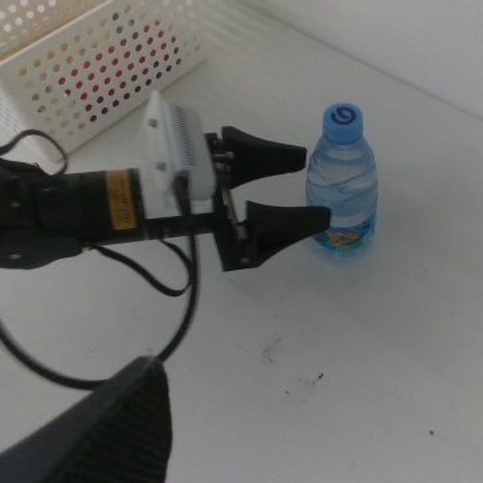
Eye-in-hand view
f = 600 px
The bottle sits 38.5 cm from the gripper's fingertips.
